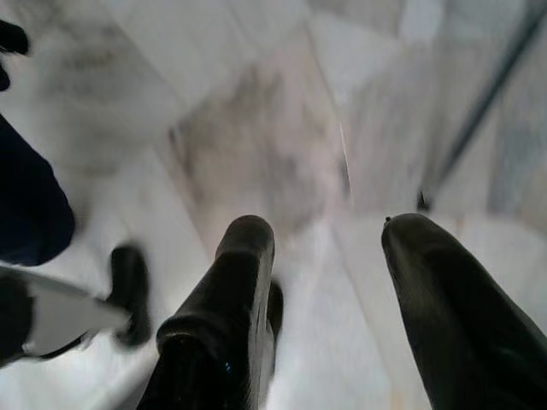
Between the floor at (256, 128) and the spot at pixel (135, 25), how far is it? (in cm) ~32.9 cm
How far back from the lens is the floor at (256, 128)? (in cm) ~65.4 cm
Looking at this photo, what's the depth of the spot at pixel (271, 159)? (in cm) ~65.0 cm
distance from camera to the spot at pixel (135, 25)? (in cm) ~68.8 cm
Report the depth value at the spot at pixel (521, 96). (in cm) ~60.7 cm
Could you estimate how far the spot at pixel (297, 102) is from the camera? (in cm) ~65.0 cm
